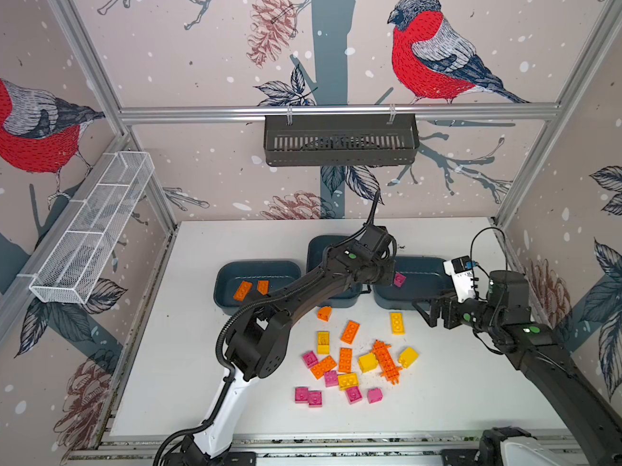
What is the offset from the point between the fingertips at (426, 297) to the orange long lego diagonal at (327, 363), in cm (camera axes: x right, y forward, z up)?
-23.1, 8.0, -18.2
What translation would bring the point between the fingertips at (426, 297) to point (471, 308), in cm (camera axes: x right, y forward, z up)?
5.4, -11.8, -0.6
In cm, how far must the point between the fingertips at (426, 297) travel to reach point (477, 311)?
14.5
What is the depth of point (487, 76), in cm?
92.3
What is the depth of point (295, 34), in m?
0.855
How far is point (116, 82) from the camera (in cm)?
91.7
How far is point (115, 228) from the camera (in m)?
0.808
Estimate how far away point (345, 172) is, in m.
1.154
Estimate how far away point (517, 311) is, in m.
0.621
